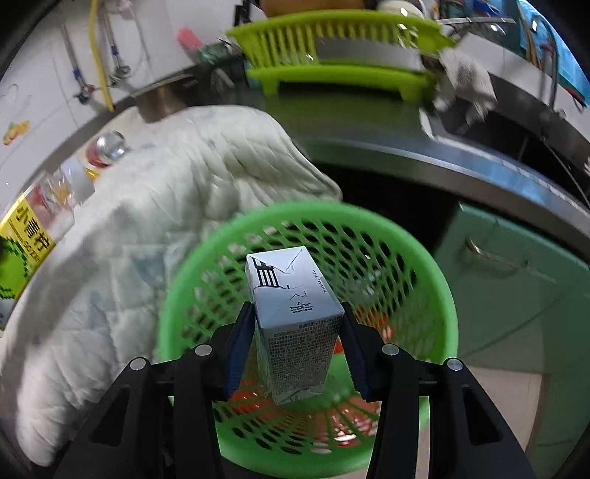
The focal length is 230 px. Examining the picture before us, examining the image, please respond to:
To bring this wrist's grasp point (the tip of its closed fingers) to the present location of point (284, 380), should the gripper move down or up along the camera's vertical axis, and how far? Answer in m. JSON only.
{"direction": "down", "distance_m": 0.045}

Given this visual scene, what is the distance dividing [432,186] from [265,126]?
214 mm

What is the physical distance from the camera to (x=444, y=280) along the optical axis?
0.564ft

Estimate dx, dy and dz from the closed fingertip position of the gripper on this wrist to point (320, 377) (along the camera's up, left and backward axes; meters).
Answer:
(-0.048, -0.016, -0.004)

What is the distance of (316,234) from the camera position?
0.268 metres

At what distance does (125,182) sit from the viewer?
0.754ft

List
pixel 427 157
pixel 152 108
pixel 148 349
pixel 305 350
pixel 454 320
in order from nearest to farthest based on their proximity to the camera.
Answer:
pixel 305 350
pixel 454 320
pixel 427 157
pixel 148 349
pixel 152 108

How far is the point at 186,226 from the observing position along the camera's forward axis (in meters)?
0.265

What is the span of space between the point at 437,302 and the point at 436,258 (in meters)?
0.150

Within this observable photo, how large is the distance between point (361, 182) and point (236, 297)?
0.729 ft

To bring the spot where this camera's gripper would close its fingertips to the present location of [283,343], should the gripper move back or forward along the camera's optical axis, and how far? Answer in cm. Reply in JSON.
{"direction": "back", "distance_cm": 2.6}

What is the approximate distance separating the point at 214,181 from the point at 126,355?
10.09 inches

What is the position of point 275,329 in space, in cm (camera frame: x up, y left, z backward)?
(-3.6, 0.8, -9.9)

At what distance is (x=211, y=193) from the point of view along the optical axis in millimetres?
294

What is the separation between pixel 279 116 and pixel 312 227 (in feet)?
0.595

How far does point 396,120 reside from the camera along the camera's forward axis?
25.9 cm

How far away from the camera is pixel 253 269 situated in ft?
0.429

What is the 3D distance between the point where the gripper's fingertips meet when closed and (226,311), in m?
0.175

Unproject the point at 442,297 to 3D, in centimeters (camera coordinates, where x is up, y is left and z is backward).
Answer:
(-4.1, -12.9, -16.5)

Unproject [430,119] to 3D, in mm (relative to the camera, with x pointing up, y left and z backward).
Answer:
(200, -209, -258)

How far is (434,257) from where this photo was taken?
0.952ft

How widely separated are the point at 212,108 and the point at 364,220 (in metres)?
0.374

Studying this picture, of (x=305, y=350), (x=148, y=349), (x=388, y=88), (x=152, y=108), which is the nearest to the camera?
(x=305, y=350)

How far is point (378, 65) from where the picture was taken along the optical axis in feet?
0.879

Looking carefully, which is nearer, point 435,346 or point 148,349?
point 435,346

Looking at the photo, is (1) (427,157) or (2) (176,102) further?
(2) (176,102)

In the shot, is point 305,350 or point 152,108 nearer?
point 305,350
